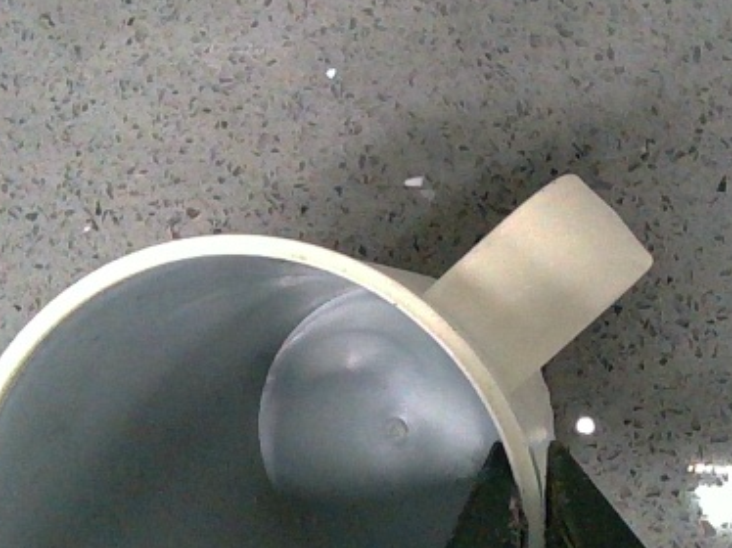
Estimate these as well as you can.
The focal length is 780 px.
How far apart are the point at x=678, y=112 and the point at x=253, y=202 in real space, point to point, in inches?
4 in

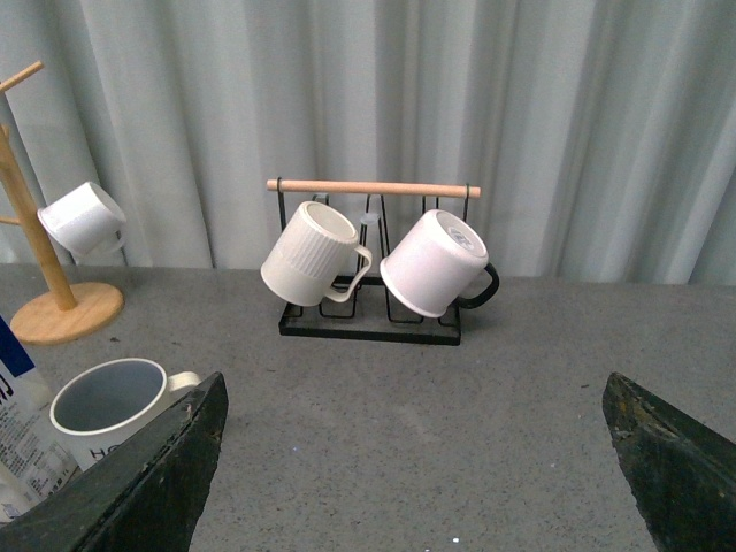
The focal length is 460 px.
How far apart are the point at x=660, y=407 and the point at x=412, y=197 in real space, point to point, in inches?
21 in

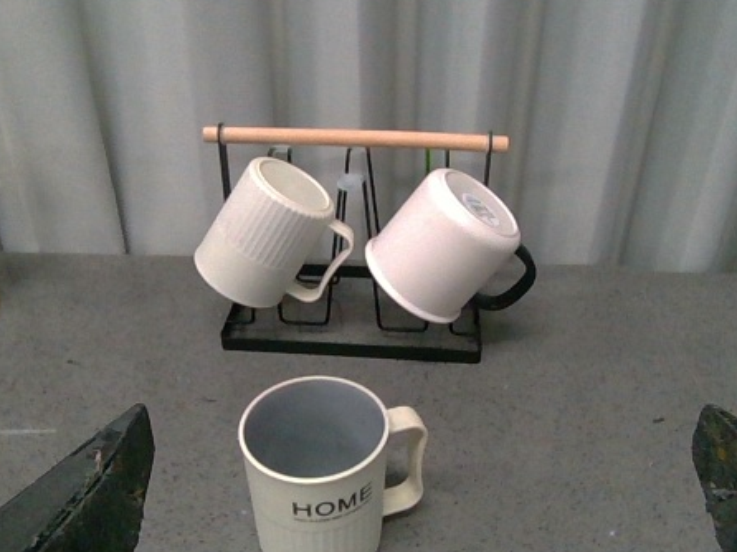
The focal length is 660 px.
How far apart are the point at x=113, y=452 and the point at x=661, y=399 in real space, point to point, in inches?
21 in

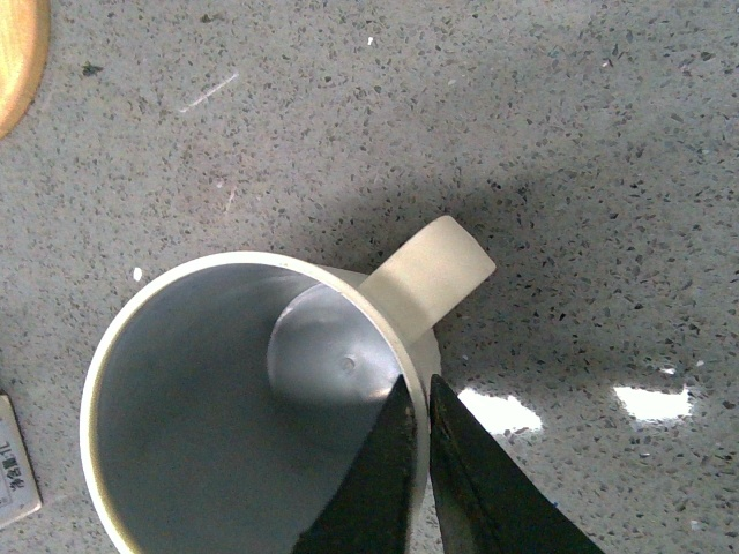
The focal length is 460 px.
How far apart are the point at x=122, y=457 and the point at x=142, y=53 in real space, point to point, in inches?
8 in

